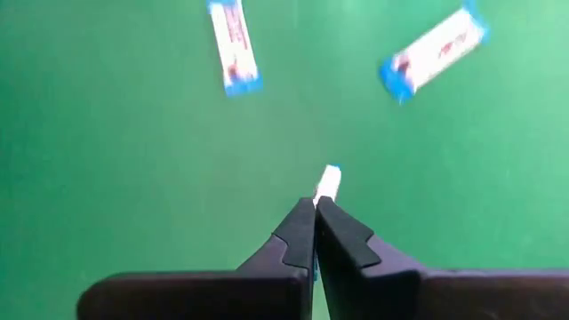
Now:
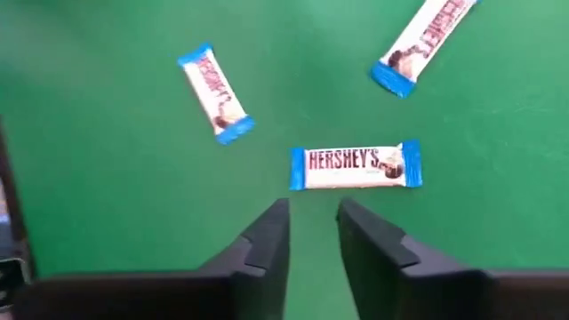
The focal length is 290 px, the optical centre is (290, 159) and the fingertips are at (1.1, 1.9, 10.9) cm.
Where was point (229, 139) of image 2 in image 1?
[236, 91]
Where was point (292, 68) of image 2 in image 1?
[312, 43]
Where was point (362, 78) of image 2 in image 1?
[370, 72]
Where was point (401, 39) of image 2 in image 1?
[412, 48]
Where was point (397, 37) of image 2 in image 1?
[410, 44]
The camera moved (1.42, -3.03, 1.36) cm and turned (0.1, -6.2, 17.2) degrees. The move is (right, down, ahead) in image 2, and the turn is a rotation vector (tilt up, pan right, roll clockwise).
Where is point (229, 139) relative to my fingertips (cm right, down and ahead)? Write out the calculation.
Match in image 1: (236, 91)
Lens distortion: small
Corrected for the turn = (236, 91) rotated by (-0.1, 6.2, -17.2) degrees = (250, 107)
Disparity in y = 107 − 139 = -32 px
Pixels from centre = 107 − 159 = -52 px
Depth = (focal length × move down − pixels from centre × move ahead) / disparity = (290 × (-3.03) − (-52) × 1.36) / (-32) = (-878.7 − (-70.72)) / (-32) = -807.98 / (-32) = 25.2 cm
Right of the camera = (x − centre x) × depth / focal length = (229 − 290) × 25.2 / 290 = -5.3 cm
Down from the camera = (y − centre y) × depth / focal length = (139 − 159) × 25.2 / 290 = -1.7 cm
From the fingertips = (right, down, depth) − fingertips = (-5.3, -1.7, 25.2) − (1.1, 1.9, 10.9) = (-6.4, -3.6, 14.3) cm
Between the fingers? no
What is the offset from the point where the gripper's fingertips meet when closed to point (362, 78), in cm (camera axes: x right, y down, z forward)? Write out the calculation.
Match in image 1: (370, 72)
Lens distortion: small
Corrected for the turn = (370, 72) rotated by (-0.1, 6.2, -17.2) degrees = (374, 45)
Disparity in y = 45 − 78 = -33 px
Pixels from centre = 45 − 159 = -114 px
Depth = (focal length × move down − pixels from centre × move ahead) / disparity = (290 × (-3.03) − (-114) × 1.36) / (-33) = (-878.7 − (-155.04)) / (-33) = -723.66 / (-33) = 21.9 cm
Right of the camera = (x − centre x) × depth / focal length = (362 − 290) × 21.9 / 290 = 5.4 cm
Down from the camera = (y − centre y) × depth / focal length = (78 − 159) × 21.9 / 290 = -6.1 cm
From the fingertips = (right, down, depth) − fingertips = (5.4, -6.1, 21.9) − (1.1, 1.9, 10.9) = (4.3, -8.0, 11.0) cm
Between the fingers? no
